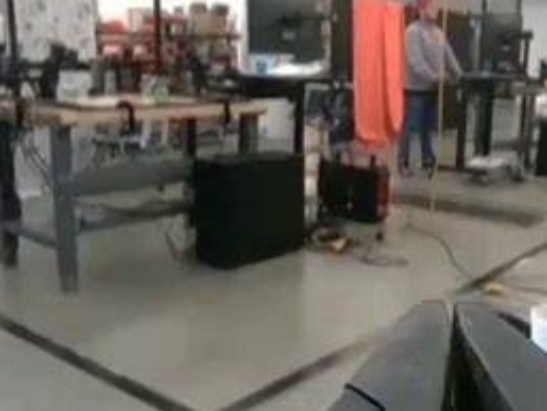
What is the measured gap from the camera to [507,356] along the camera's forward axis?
0.079 m

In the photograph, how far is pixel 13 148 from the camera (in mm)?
3956

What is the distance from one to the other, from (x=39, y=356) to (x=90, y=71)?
178.4cm

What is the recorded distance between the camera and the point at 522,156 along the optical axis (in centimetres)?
545.0

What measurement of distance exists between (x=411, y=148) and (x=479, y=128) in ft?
1.958

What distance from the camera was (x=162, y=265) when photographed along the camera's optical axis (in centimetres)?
389.4

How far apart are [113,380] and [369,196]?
231.6 centimetres

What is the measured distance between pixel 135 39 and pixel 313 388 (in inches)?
112.26

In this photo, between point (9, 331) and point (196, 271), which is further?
point (196, 271)

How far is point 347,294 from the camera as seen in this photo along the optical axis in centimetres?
337.0

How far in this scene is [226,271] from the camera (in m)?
3.743

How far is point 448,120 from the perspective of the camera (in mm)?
5734

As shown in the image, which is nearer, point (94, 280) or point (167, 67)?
point (94, 280)

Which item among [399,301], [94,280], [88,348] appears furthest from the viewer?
[94,280]

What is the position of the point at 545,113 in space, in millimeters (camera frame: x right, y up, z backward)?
(2263, 765, -5471)

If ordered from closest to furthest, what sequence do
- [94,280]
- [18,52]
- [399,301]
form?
[399,301]
[94,280]
[18,52]

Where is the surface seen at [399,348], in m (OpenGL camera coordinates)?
(0.015, -0.017, -0.083)

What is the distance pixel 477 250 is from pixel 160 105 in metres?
1.969

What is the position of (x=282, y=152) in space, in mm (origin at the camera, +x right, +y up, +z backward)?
(62, 297, -3930)

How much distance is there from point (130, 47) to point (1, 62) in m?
0.795

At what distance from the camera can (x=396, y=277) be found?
11.787 ft

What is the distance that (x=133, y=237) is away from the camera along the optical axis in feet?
14.488

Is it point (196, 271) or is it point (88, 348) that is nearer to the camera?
point (88, 348)
